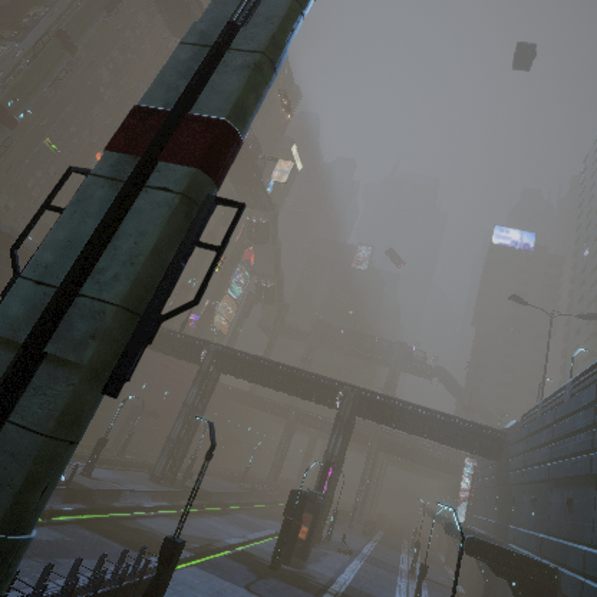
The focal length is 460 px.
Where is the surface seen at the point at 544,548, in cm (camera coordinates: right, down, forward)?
(1113, 1106, 2104)

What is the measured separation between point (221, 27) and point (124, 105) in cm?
5379

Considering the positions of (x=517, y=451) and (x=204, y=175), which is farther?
(x=517, y=451)

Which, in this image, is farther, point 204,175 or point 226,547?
point 226,547

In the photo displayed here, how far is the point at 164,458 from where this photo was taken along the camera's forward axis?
42060mm

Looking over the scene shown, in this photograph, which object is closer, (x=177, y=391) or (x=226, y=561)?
(x=226, y=561)

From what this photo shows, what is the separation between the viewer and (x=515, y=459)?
30.9 m

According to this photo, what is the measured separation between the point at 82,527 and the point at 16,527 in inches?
937

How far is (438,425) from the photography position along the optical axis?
38.0 meters

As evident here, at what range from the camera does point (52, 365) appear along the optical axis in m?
6.89

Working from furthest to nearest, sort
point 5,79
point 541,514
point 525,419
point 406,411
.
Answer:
1. point 5,79
2. point 406,411
3. point 525,419
4. point 541,514

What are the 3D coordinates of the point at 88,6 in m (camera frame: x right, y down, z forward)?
(-19.11, -26.95, 41.24)

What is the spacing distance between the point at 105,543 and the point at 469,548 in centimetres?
1772

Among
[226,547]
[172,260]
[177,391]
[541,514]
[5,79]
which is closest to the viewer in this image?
[172,260]

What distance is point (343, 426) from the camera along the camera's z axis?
3963cm

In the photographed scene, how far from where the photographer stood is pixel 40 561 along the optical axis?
2056cm

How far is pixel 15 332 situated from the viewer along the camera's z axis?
7.18 m

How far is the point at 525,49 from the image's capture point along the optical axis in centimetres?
4146

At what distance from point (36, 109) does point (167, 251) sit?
50.9 m

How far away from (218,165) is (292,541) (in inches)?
1045

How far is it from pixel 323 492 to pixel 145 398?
108 ft

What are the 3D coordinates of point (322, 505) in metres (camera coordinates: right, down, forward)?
(1.81, 13.57, 32.58)

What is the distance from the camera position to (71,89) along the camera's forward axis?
162 ft
